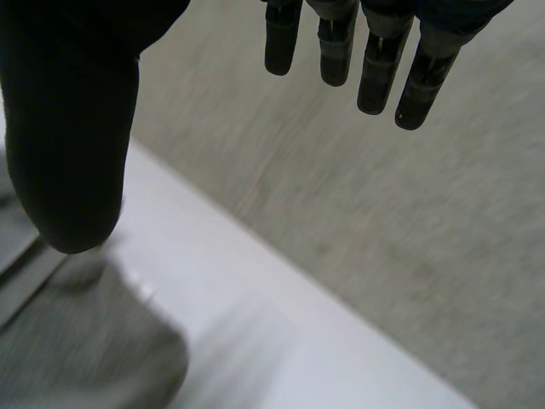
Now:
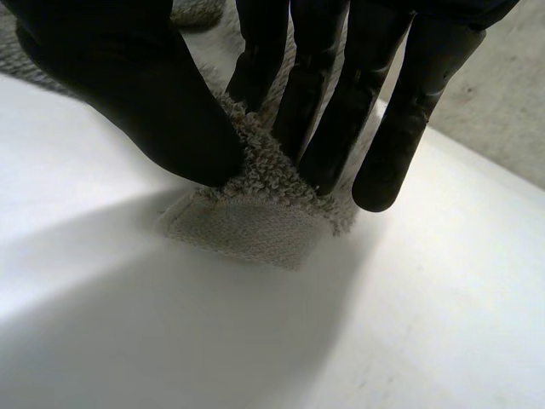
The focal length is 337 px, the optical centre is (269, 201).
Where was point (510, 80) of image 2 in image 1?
[349, 245]
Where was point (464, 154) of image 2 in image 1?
[314, 302]
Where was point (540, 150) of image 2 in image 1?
[370, 297]
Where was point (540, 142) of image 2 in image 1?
[369, 291]
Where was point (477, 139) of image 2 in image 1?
[330, 282]
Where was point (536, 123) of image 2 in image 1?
[367, 277]
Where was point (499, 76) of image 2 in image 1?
[342, 240]
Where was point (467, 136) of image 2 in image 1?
[323, 279]
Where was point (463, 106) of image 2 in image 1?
[320, 257]
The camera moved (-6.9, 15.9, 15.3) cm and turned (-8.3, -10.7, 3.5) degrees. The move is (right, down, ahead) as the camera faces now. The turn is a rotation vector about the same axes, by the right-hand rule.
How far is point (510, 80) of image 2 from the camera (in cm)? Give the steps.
Same point in image 1: (349, 245)
Lens distortion: small
With the camera's turn undone = (349, 245) rotated by (8.3, 10.7, -3.5) degrees = (420, 190)
Shift in y = 190 - 80 = 110 px
Pixels from centre = 190 - 201 = -11 px
Depth = (focal length * move down - pixels from centre * move ahead) / shift = (337 * 15.9 - (-11) * 15.3) / 110 = (5358.3 - (-168.3)) / 110 = 5526.6 / 110 = 50.2 cm
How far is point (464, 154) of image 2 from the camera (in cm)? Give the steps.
Same point in image 1: (314, 302)
Lens distortion: small
With the camera's turn undone = (314, 302) rotated by (8.3, 10.7, -3.5) degrees = (383, 249)
Shift in y = 249 - 154 = 95 px
Pixels from centre = 249 - 201 = 48 px
Depth = (focal length * move down - pixels from centre * move ahead) / shift = (337 * 15.9 - 48 * 15.3) / 95 = (5358.3 - 734.4) / 95 = 4623.9 / 95 = 48.7 cm
